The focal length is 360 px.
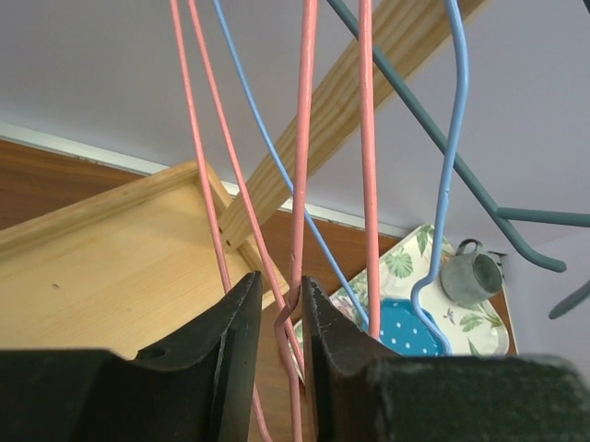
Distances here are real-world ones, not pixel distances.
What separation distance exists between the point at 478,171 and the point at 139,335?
56.3 centimetres

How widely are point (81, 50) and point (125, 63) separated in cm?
4.5

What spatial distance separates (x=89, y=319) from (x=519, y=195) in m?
0.713

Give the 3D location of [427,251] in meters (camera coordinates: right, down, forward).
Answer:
(0.262, 0.058, 0.744)

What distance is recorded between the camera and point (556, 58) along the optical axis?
0.392 metres

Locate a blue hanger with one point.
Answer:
[454,129]

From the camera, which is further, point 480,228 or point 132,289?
point 480,228

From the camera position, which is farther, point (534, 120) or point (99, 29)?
point (534, 120)

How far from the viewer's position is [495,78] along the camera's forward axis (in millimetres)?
417

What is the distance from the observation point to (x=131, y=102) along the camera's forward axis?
460mm

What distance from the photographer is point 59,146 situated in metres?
0.508

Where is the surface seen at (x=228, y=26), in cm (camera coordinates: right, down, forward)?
(-7.5, -20.3, 36.5)

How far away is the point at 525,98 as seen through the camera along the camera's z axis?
17.45 inches

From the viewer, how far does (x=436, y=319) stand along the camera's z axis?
0.682 metres

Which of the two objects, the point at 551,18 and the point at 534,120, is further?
the point at 534,120

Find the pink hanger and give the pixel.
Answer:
(301, 138)

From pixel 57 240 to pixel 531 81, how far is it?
608mm

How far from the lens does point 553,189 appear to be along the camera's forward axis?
0.633 metres

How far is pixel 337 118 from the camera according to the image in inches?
11.17
